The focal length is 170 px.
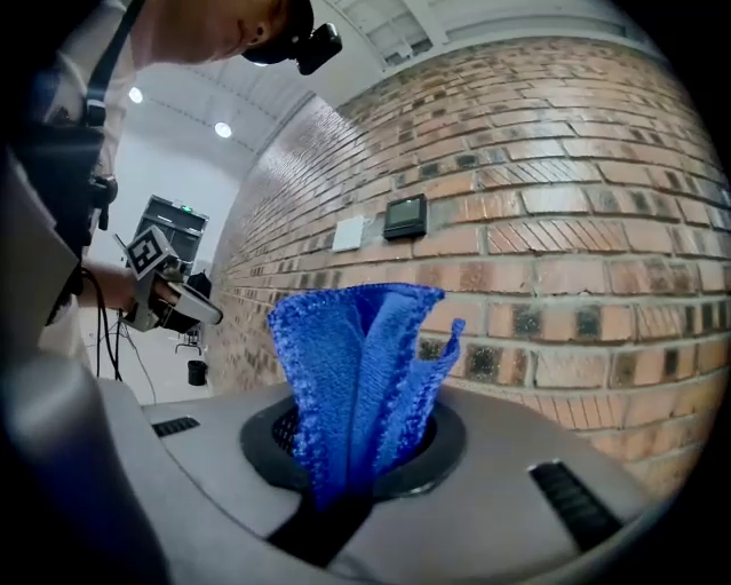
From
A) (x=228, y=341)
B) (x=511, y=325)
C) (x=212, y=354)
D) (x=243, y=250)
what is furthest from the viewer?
(x=212, y=354)

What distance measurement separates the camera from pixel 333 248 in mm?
444

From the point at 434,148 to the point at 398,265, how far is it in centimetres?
30.3

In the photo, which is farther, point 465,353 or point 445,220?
point 445,220

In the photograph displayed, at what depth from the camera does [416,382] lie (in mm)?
68

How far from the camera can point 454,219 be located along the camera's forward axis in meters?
0.27

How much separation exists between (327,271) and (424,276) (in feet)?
0.87

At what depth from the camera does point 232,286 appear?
117.0 centimetres

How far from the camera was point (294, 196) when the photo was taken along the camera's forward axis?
2.424 feet

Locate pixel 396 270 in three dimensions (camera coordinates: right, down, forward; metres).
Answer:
(0.059, -0.042, 0.326)

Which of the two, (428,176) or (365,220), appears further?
(365,220)

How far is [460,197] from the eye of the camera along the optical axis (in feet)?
0.88

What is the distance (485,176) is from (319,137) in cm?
99.1

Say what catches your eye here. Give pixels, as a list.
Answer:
- blue cloth (354,365)

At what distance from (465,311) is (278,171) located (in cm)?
159.4

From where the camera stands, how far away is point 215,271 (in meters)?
2.30

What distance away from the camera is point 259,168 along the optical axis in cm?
204.1

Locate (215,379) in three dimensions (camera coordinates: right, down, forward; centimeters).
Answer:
(-140.0, 82.2, 122.1)
